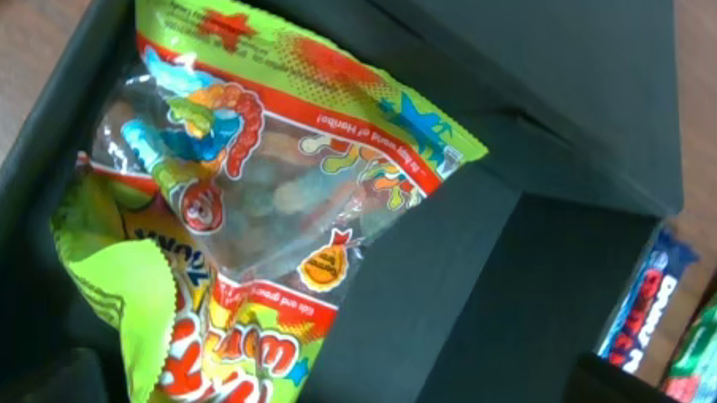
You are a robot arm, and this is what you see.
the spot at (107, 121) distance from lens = 171 mm.
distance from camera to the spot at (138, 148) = 169 mm.
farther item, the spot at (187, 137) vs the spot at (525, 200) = The spot at (525, 200).
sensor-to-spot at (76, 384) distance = 85 mm.
